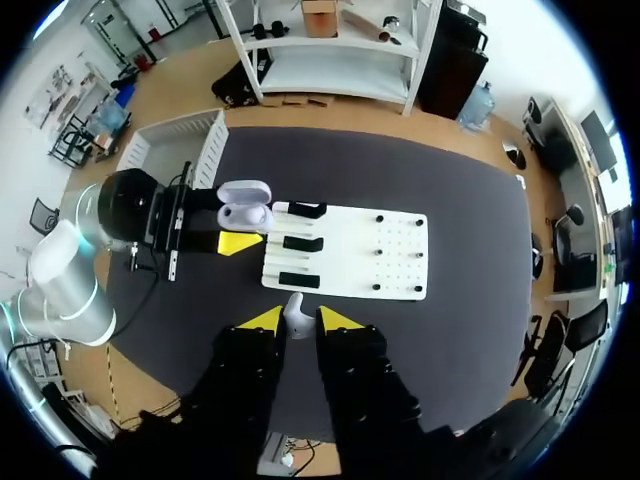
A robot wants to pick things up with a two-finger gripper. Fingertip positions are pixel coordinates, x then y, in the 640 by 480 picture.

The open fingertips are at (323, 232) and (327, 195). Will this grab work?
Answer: Yes

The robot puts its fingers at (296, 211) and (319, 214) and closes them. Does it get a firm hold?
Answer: No

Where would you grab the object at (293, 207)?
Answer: [[306, 224], [309, 201]]

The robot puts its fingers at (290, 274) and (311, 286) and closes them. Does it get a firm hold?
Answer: No

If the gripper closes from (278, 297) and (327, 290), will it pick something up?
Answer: No

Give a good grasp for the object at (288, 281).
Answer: [[299, 292], [301, 268]]

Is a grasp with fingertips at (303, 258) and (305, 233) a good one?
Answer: Yes

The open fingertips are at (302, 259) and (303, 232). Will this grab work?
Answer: Yes

